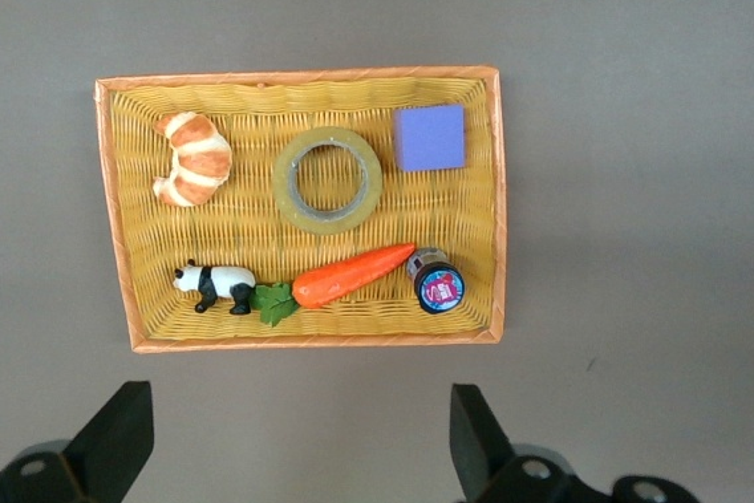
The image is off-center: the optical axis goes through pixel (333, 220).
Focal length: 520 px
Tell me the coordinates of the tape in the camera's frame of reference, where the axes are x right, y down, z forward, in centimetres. [-1.2, 0.2, 53.0]
